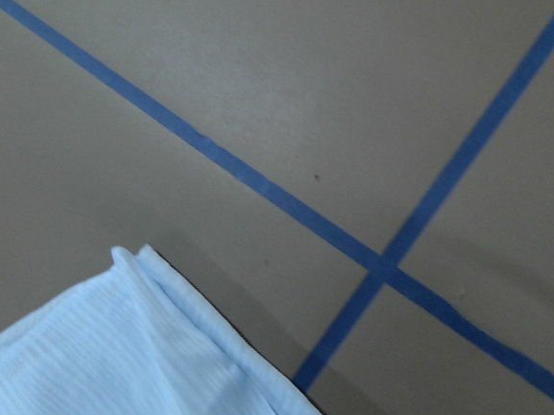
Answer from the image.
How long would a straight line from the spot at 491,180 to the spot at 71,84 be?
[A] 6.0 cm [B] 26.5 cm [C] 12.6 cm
[B]

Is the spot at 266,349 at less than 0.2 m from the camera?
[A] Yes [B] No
[B]

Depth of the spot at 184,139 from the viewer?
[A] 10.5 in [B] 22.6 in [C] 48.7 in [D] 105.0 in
[A]

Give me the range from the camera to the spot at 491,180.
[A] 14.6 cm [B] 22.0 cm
[B]

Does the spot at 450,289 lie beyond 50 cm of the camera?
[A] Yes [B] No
[B]

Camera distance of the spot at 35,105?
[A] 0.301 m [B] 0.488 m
[A]

